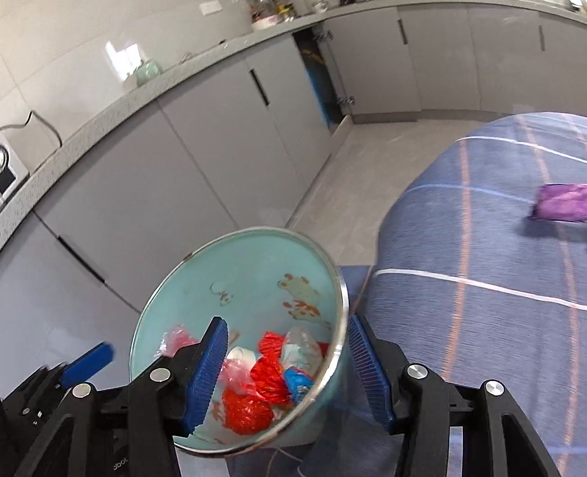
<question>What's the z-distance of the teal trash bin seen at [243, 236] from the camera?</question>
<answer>0.296 meters</answer>
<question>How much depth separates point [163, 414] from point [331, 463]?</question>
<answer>0.060 meters</answer>
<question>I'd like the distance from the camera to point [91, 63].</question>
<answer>0.769 meters</answer>
